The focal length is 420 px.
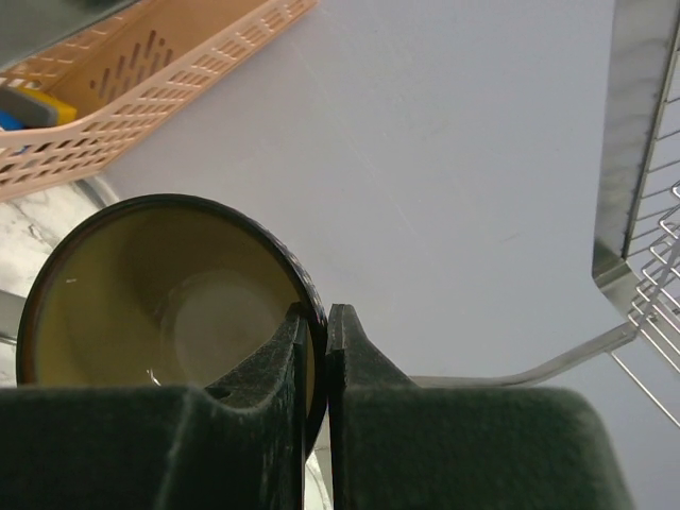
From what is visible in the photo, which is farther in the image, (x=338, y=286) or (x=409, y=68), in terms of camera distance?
(x=338, y=286)

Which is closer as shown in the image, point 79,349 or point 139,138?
point 79,349

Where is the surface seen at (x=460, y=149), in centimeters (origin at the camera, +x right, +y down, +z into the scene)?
(12.1, -11.0, 42.5)

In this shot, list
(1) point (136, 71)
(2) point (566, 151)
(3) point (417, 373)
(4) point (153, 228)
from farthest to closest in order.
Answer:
1. (3) point (417, 373)
2. (2) point (566, 151)
3. (1) point (136, 71)
4. (4) point (153, 228)

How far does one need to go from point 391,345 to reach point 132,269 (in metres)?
0.383

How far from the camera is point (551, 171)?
433mm

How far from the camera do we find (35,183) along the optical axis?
1.026 feet

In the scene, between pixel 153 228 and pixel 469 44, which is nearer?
pixel 153 228

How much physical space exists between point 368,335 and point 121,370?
357 millimetres

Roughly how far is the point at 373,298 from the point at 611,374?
323mm

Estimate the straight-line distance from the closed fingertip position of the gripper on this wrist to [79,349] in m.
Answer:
0.091

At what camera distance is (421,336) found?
497 millimetres

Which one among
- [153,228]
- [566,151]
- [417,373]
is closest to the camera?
[153,228]

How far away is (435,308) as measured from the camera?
1.590 feet

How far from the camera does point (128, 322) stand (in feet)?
0.533

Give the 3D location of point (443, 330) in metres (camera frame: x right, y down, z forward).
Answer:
(0.120, 0.087, 0.495)

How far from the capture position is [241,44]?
1.104ft

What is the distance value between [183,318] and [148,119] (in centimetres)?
26.0

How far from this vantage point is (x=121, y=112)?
0.300m

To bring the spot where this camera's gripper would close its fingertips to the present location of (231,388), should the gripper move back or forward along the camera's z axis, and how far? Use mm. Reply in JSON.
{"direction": "back", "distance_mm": 74}

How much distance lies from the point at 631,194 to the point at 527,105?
20.0cm

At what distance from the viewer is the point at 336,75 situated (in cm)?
40.0

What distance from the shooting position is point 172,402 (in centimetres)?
3.4

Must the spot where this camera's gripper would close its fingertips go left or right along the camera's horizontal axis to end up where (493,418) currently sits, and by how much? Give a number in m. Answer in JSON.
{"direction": "right", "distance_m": 0.019}

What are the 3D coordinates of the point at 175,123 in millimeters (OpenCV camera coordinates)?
(-165, -132, 412)

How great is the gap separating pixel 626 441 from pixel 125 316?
655 mm

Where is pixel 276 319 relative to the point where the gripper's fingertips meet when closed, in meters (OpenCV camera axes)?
(-0.019, 0.006, 0.014)
